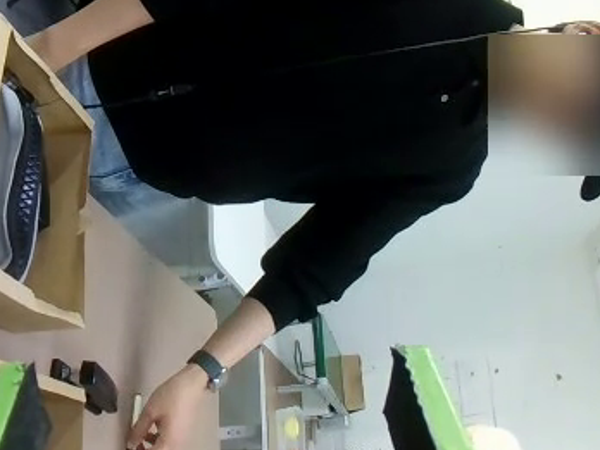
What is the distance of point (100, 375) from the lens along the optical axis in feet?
2.293

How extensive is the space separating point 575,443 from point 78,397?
3.446 metres

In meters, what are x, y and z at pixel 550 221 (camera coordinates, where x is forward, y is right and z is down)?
(3.939, 1.673, -0.013)

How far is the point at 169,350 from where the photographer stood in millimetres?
1027

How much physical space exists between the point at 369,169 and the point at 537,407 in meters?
3.087

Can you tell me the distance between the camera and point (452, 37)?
772 mm

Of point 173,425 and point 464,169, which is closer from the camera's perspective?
point 173,425

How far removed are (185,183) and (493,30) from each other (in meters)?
0.506

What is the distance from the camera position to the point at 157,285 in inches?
40.09

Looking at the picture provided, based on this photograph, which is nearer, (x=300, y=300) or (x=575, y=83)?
(x=575, y=83)

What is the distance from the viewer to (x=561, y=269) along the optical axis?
3.949 metres

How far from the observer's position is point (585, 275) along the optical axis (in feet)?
12.752

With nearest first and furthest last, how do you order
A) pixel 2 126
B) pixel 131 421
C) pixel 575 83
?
pixel 2 126, pixel 575 83, pixel 131 421

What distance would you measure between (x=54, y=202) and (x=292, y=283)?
409mm

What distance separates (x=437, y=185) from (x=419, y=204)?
0.129 feet

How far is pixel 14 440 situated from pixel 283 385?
232.0cm

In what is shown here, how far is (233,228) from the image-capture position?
1689mm

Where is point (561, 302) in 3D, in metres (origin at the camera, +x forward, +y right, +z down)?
(3.810, 1.705, 0.503)

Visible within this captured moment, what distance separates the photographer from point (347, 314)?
4078 millimetres

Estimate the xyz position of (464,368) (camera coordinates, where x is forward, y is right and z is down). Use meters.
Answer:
(3.684, 1.021, 0.868)

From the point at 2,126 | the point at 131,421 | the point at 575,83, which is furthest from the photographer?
the point at 131,421

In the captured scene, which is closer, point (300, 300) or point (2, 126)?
point (2, 126)

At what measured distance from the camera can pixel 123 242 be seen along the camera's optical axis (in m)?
0.905
